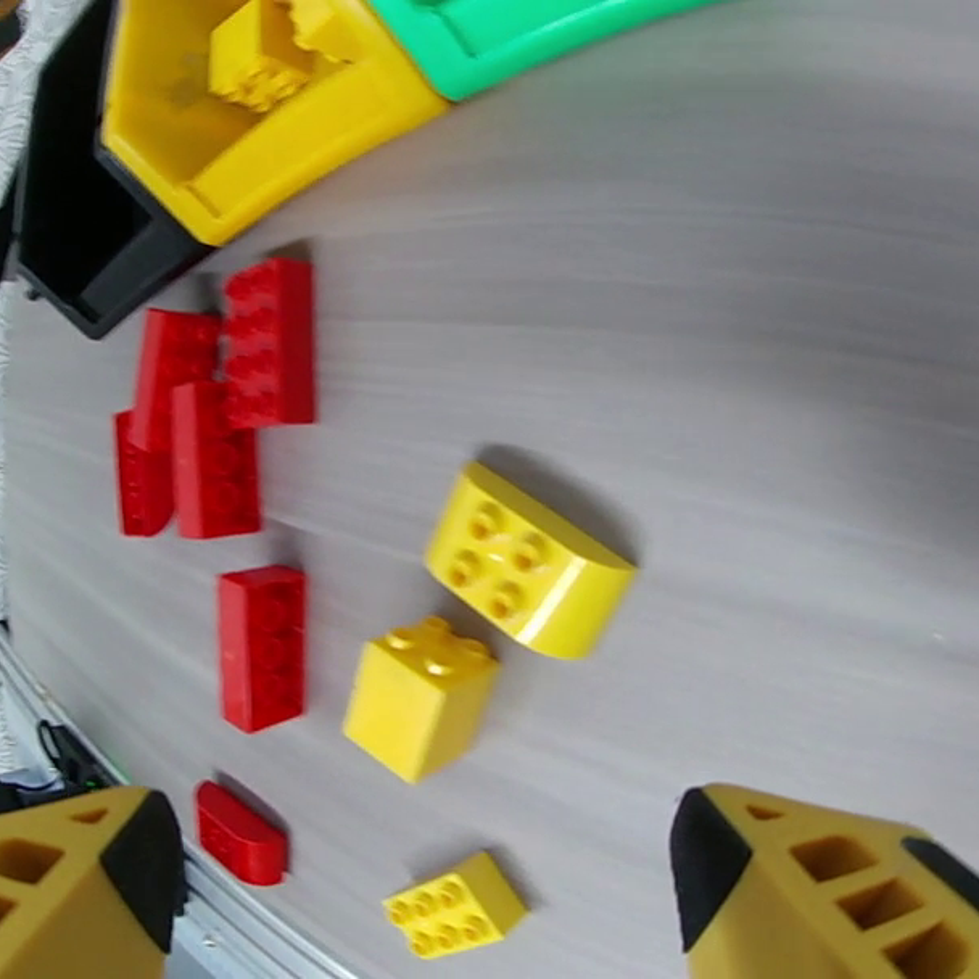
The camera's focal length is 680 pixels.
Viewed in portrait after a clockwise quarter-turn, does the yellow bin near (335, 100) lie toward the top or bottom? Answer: top
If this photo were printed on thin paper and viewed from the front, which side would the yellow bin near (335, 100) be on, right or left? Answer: left
